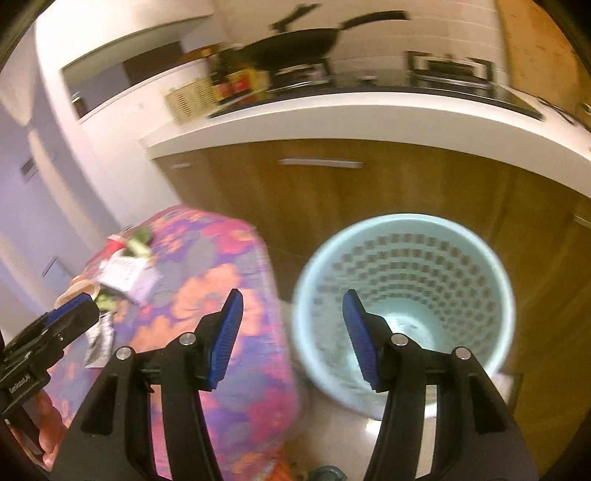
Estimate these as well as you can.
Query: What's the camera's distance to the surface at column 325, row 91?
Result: 0.321 m.
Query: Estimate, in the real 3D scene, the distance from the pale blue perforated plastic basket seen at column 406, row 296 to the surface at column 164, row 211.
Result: 0.525 m.
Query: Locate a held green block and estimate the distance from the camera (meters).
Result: No held green block in view, so I can't say.
